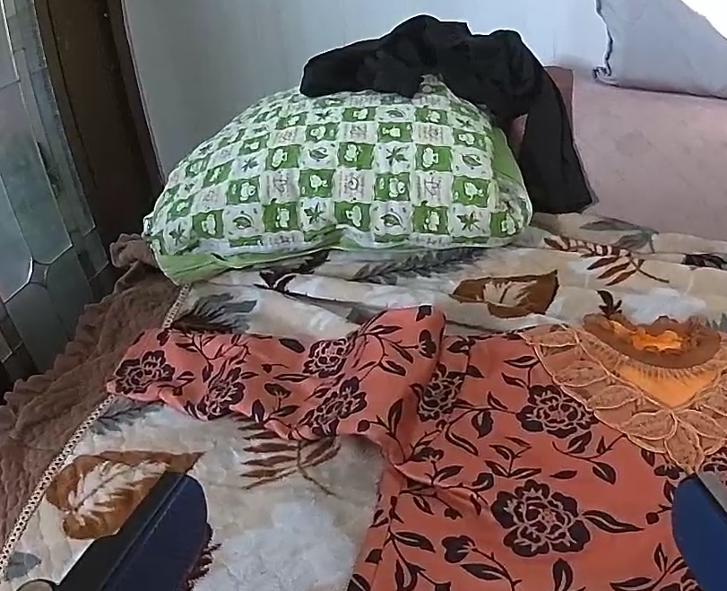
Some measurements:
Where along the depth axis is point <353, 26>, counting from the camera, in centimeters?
101.7 centimeters

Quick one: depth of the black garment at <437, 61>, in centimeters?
77.0 centimeters

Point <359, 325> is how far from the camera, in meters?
0.633 meters

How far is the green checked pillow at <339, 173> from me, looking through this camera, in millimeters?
680 millimeters

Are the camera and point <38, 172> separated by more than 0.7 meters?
Yes

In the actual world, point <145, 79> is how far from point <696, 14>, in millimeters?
1193 millimeters

